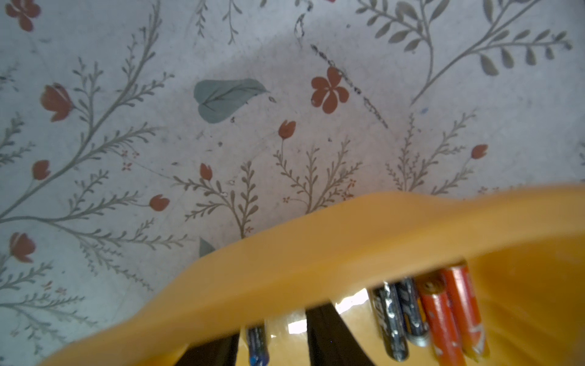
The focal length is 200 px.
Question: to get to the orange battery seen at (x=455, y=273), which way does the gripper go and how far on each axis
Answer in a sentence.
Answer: Shift 7.2 centimetres to the right, 1.9 centimetres up and 0.4 centimetres back.

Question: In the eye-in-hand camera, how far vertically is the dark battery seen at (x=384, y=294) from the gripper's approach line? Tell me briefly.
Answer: Estimate: 0.9 centimetres up.

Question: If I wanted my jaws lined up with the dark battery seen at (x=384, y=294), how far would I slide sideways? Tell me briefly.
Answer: Close to 4.5 centimetres to the right.

